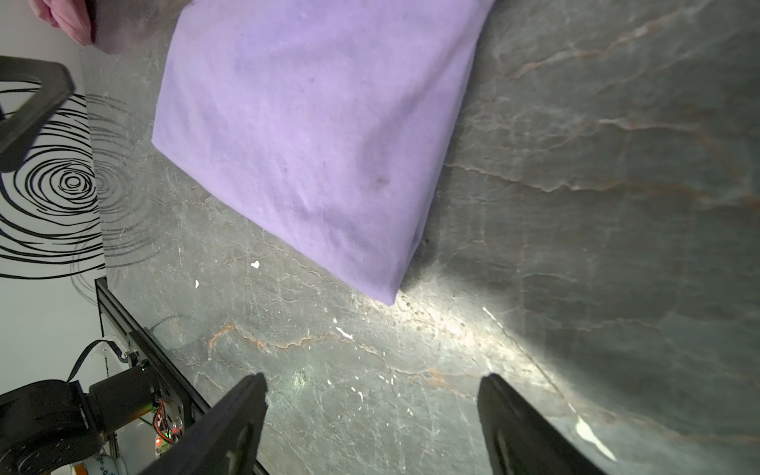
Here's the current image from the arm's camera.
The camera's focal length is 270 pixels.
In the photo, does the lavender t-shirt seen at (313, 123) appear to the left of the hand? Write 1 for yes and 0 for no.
1
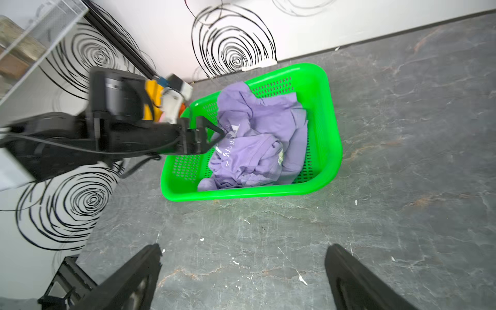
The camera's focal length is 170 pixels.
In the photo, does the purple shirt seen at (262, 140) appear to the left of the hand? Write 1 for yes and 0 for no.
0
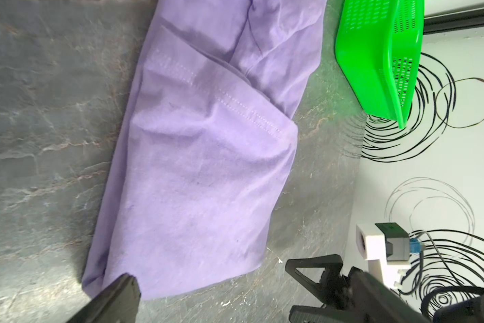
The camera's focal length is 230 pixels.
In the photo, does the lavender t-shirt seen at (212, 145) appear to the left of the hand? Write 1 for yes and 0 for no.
1
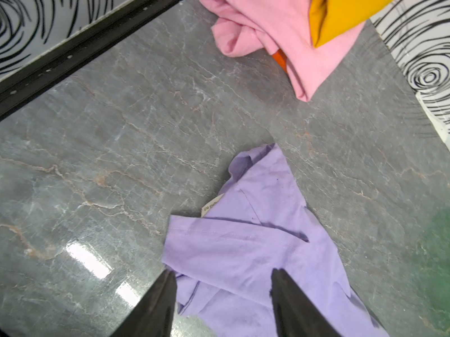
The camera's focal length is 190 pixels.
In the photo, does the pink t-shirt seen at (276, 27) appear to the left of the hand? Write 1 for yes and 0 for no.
0
